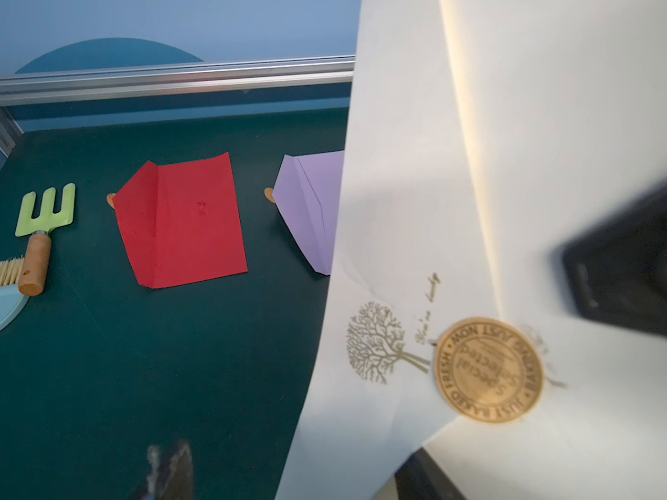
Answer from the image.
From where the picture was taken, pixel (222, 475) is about 10 inches away.
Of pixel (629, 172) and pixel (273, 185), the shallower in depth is pixel (629, 172).
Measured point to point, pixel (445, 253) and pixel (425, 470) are 2 inches apart.
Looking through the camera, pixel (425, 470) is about 3 inches away.
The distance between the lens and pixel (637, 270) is 3 inches.
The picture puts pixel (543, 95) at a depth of 3 inches.
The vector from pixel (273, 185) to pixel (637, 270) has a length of 16 inches.
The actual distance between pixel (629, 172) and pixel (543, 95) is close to 1 inch.
